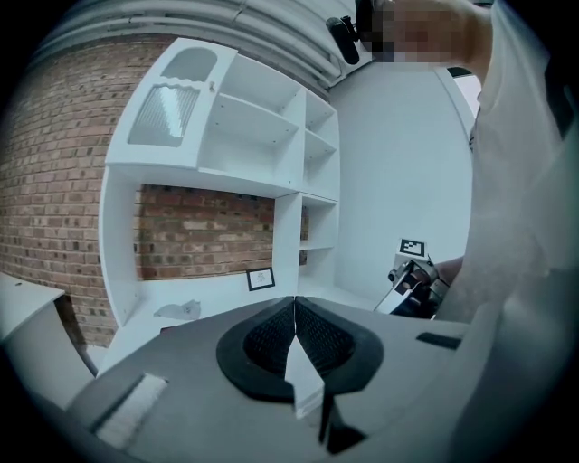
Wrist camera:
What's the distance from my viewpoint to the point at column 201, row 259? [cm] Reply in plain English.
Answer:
62.1 cm from the camera.
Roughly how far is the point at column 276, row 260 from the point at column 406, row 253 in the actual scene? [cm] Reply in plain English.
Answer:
They're about 63.0 cm apart.
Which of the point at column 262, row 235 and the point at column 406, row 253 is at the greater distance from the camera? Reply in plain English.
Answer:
That's the point at column 262, row 235.
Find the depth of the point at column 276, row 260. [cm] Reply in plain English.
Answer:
75.1 cm from the camera.
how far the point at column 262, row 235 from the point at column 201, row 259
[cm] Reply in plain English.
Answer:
approx 37.4 cm
